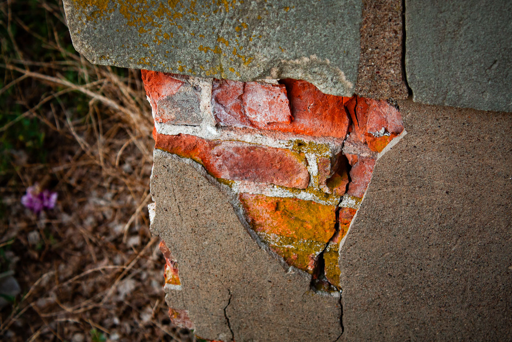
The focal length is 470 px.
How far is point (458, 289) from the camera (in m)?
0.63
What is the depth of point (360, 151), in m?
0.61
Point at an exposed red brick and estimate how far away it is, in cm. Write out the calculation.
Location: (241, 160)
Edges: (157, 141), (308, 175)
Span in pixels = √((308 − 157)² + (175 − 141)²) = 155 px
Actual span ≈ 21.0 cm
Depth = focal length × actual span ÷ span in pixels = 470 × 21.0 ÷ 155 = 63.7 cm
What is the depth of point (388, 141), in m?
0.59
